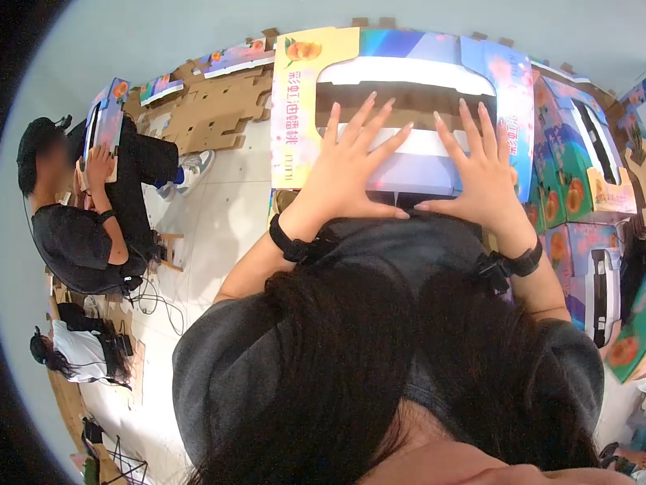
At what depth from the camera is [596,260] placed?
0.38m

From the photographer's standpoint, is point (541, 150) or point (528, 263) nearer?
point (528, 263)

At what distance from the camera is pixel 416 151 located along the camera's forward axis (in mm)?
312

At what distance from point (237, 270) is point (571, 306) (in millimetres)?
700

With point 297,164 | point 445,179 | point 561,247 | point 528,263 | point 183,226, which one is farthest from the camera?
point 183,226

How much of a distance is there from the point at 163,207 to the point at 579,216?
5.699 ft

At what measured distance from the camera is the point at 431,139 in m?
0.31

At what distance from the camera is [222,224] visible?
42.66 inches

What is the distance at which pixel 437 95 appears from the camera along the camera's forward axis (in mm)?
327

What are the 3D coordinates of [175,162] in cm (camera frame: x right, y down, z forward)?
(-75.5, -38.6, 102.9)

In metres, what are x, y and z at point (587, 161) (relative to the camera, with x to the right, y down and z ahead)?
(0.567, -0.184, 0.279)

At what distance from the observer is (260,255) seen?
33.2 cm

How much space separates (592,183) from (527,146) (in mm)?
249

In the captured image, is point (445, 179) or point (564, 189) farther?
point (564, 189)

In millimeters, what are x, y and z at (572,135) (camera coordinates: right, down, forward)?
(538, -246, 294)

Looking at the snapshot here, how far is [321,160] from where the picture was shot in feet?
1.02

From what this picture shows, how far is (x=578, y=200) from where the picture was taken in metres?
0.31

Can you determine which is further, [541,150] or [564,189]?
[541,150]

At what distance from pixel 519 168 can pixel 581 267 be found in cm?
35.6

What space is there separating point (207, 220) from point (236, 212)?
0.565 ft

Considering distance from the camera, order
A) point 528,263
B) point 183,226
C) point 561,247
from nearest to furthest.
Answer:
1. point 528,263
2. point 561,247
3. point 183,226

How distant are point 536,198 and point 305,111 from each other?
0.64m

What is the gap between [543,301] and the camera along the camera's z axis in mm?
237
